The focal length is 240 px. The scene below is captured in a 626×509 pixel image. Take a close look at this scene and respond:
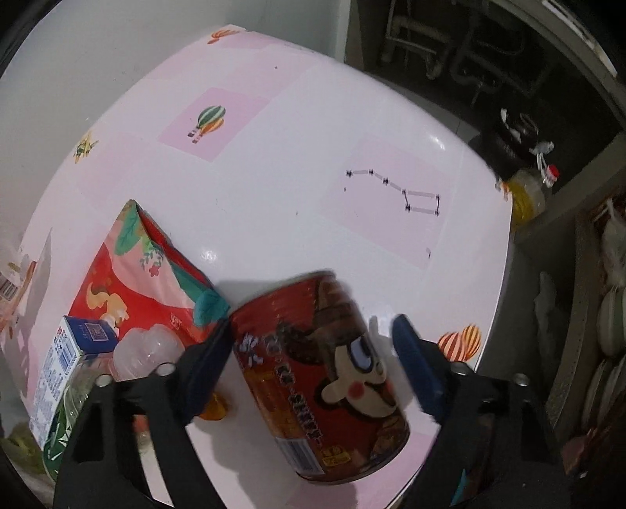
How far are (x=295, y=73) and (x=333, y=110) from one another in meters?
0.09

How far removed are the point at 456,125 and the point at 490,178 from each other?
963 mm

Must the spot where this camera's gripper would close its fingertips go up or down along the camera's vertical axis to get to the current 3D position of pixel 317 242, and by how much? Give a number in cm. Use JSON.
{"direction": "up", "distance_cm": 4.7}

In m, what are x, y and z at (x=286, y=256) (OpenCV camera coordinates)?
(-0.016, -0.001, 0.162)

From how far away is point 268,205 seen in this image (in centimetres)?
17.3

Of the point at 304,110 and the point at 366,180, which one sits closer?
the point at 366,180

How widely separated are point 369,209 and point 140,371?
182mm

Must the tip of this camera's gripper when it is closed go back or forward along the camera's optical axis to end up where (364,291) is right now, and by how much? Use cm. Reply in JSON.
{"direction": "forward", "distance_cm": 2.6}

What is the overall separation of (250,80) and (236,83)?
0.02m

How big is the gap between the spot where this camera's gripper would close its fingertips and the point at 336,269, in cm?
4.4

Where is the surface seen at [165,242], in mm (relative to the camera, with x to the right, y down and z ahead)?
(-103, -11, 147)

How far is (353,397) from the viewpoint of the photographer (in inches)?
3.18

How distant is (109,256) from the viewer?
5.94 inches

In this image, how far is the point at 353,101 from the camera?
0.21 meters

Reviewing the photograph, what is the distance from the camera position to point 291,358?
0.278 feet

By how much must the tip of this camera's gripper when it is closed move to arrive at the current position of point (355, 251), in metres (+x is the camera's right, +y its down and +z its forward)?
(0.029, -0.041, 0.034)

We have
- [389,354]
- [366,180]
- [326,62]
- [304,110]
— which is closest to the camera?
[389,354]

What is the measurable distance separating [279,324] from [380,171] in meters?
0.15

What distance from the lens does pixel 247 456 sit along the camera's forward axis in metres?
0.12

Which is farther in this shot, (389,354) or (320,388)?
(389,354)

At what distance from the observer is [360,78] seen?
0.745 feet

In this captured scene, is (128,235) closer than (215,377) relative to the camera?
No

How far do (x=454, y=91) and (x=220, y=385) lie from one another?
139.6cm

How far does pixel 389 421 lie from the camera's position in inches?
3.15

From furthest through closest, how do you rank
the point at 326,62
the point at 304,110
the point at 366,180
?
the point at 326,62 > the point at 304,110 > the point at 366,180

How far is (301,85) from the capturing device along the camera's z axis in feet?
0.72

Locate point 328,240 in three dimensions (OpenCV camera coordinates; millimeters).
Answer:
(12, -12, 165)
